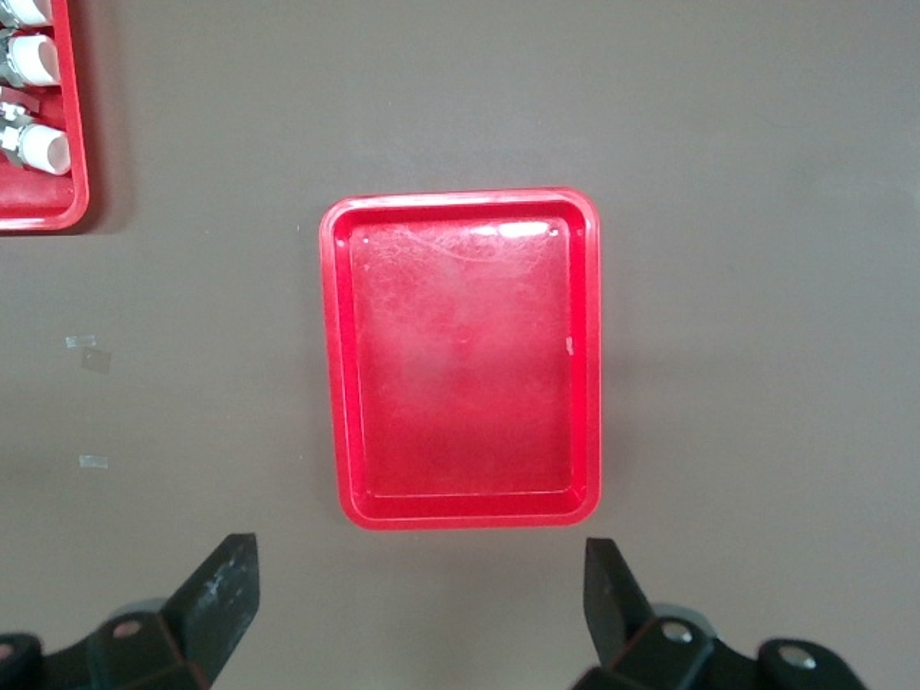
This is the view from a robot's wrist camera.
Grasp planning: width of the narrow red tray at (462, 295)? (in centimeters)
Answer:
26.4 cm
